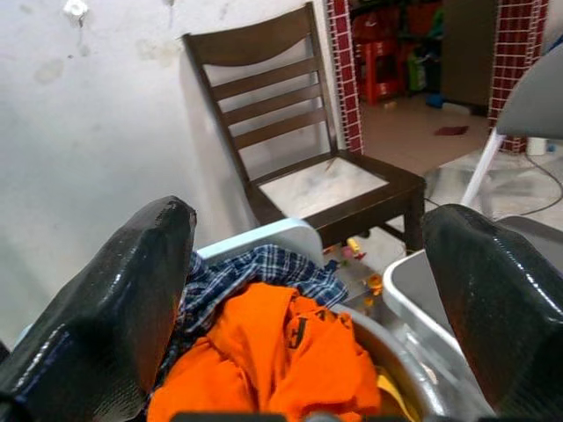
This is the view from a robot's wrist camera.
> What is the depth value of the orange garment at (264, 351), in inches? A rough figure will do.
The orange garment at (264, 351) sits about 10 inches away.
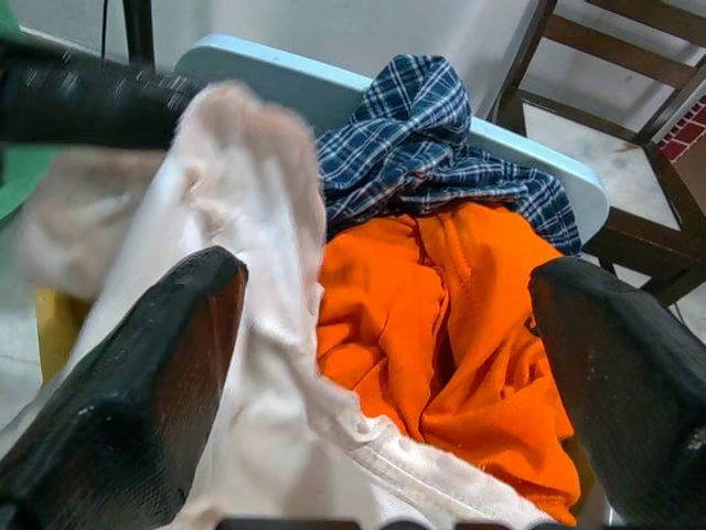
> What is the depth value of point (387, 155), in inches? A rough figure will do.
Point (387, 155) sits about 10 inches away.
